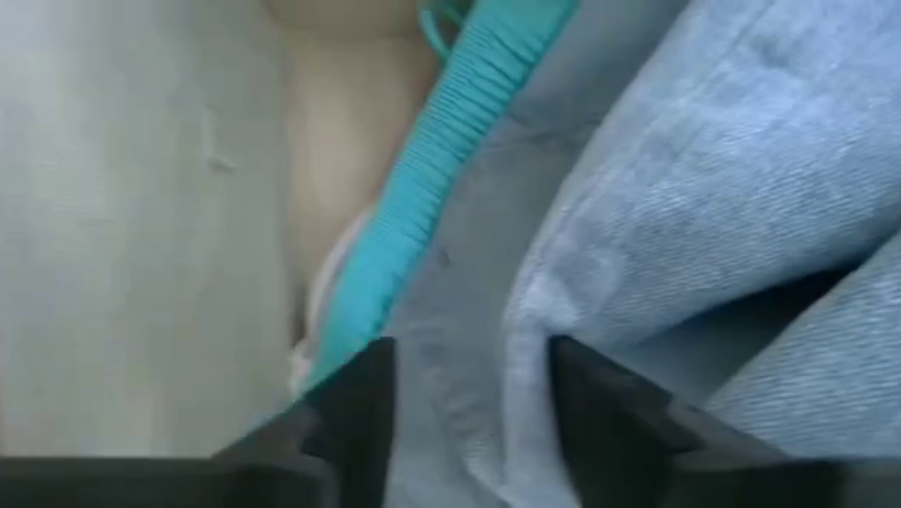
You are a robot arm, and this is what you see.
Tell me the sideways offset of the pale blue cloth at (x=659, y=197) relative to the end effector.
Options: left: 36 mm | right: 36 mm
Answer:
right: 36 mm
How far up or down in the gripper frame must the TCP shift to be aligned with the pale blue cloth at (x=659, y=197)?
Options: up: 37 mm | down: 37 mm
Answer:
up: 37 mm
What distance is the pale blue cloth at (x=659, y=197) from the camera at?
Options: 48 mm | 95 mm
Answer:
95 mm
